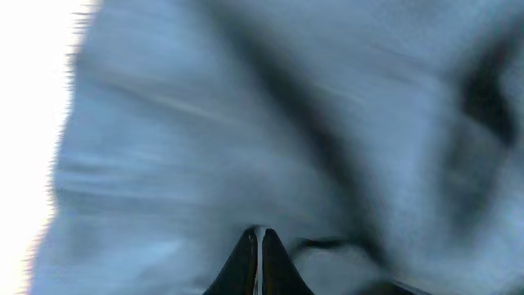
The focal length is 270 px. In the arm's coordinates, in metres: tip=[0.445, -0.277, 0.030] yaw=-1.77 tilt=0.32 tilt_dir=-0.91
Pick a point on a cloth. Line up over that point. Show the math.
Cloth: at (290, 115)
Going straight down, the gripper lands at: (244, 200)
Offset right in the image ≈ 0.022 m
Offset up in the image ≈ 0.040 m
Image right, in the arm's axes = (cos(yaw), sin(yaw)) = (cos(-1.77), sin(-1.77)) = (-0.198, -0.980)
Image up, in the arm's axes = (-sin(yaw), cos(yaw)) = (0.980, -0.198)
Move = offset right · image right + offset up · image up = 0.022 · (-0.198, -0.980) + 0.040 · (0.980, -0.198) = (0.035, -0.029) m
Goal = tip + move = (0.445, -0.277) + (0.035, -0.029) = (0.480, -0.306) m
Length of the move = √(0.035² + (-0.029)²) = 0.045 m
Lined up already (within 0.02 m)? 0.045 ≥ 0.02, so no
